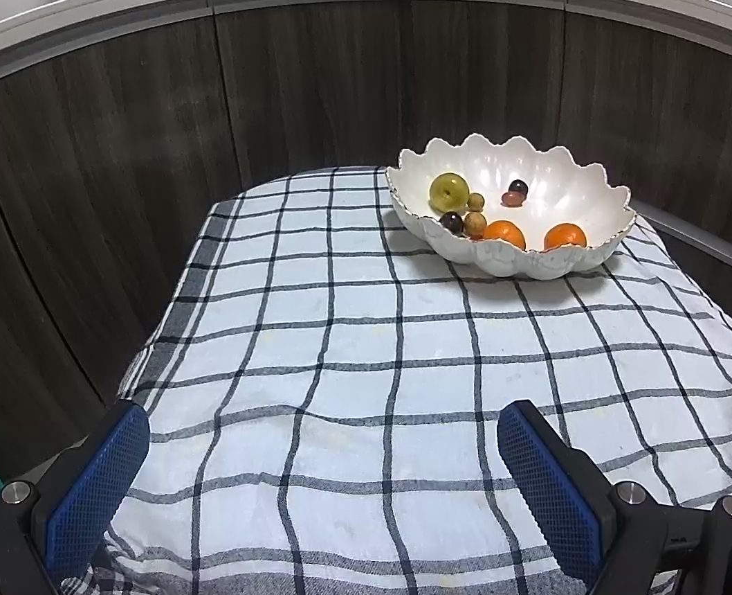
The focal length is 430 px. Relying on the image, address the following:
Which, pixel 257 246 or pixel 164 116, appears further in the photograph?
pixel 164 116

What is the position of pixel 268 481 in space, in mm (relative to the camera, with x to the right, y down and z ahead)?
(-58, 115, 243)

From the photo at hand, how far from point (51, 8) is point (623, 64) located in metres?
0.852

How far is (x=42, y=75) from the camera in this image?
37.9 cm

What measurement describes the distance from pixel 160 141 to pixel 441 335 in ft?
1.662

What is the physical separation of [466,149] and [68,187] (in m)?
0.563

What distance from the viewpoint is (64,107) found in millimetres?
425

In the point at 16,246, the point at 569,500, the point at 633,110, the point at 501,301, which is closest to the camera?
the point at 569,500

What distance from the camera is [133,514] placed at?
0.693ft

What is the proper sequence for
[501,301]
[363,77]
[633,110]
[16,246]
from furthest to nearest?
1. [363,77]
2. [633,110]
3. [16,246]
4. [501,301]

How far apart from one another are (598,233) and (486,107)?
0.466 meters

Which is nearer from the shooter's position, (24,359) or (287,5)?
(24,359)

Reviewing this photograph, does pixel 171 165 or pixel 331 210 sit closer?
pixel 331 210

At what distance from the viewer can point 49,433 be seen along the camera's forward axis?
0.597 meters

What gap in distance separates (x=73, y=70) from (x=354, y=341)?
51.2cm

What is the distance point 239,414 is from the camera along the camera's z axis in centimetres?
28.0

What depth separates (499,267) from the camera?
36.3 centimetres

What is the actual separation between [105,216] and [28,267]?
145mm

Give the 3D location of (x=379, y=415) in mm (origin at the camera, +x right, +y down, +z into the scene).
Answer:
(10, 81, 285)

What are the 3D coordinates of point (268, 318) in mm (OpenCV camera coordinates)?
(-85, 19, 366)

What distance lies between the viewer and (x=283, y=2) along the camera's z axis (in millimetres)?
592

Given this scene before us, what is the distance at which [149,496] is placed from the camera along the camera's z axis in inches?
8.82

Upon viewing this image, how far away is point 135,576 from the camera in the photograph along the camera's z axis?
0.174 metres
